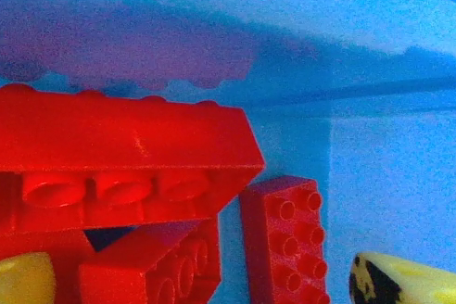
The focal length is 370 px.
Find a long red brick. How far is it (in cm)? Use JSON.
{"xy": [107, 161], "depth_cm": 7.3}
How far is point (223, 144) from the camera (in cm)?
9.0
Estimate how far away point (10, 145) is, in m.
0.067
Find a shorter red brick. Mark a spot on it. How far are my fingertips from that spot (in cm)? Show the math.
Where the fingertips would meet: at (202, 272), depth: about 9.3 cm
Shorter red brick: at (285, 251), depth: about 15.8 cm
Ahead = object depth - fingertip depth = 15.8 - 9.3 = 6.5 cm
Right of the fingertips: about 3.7 cm
Down from the fingertips: about 1.5 cm
Distance = sqrt(ahead^2 + right^2 + down^2) = sqrt(6.5^2 + 3.7^2 + 1.5^2) = 7.6 cm
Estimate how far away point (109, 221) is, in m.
0.087
